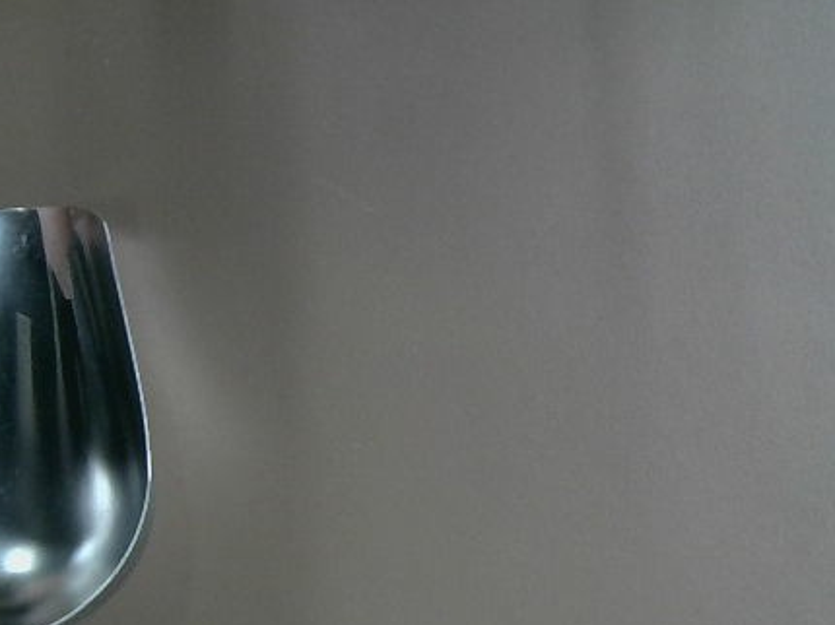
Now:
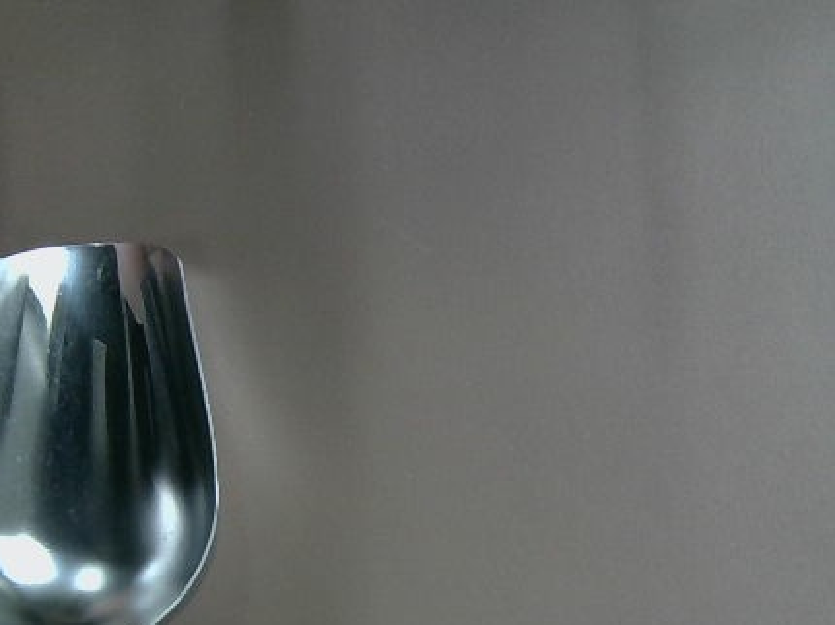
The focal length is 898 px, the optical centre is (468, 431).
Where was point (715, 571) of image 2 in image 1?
[674, 537]
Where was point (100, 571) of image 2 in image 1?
[30, 552]
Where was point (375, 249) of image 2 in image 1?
[315, 209]
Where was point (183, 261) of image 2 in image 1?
[110, 226]
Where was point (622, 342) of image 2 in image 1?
[574, 302]
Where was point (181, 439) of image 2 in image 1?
[112, 412]
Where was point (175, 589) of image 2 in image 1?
[110, 568]
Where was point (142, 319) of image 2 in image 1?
[69, 289]
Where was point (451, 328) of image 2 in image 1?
[396, 292]
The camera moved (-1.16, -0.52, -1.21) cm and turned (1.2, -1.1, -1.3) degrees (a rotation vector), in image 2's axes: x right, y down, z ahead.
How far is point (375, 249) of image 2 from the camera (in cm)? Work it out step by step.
Same point in image 1: (315, 209)
Lens distortion: small
Without the rotation = (315, 209) rotated by (-1.2, 1.1, 1.3) degrees = (338, 226)
Shift in x = 338 - 375 = -37 px
Pixels from centre = 338 - 468 = -130 px
Depth = (focal length * move right - pixels from centre * move ahead) / shift = (898 * (-1.16) - (-130) * (-1.21)) / (-37) = (-1041.68 - 157.3) / (-37) = -1198.98 / (-37) = 32.4 cm
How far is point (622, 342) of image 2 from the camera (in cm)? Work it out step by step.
Same point in image 1: (574, 302)
Lens distortion: small
Without the rotation = (574, 302) rotated by (-1.2, 1.1, 1.3) degrees = (594, 323)
Shift in x = 594 - 622 = -28 px
Pixels from centre = 594 - 468 = 126 px
Depth = (focal length * move right - pixels from centre * move ahead) / shift = (898 * (-1.16) - 126 * (-1.21)) / (-28) = (-1041.68 - (-152.46)) / (-28) = -889.22 / (-28) = 31.8 cm
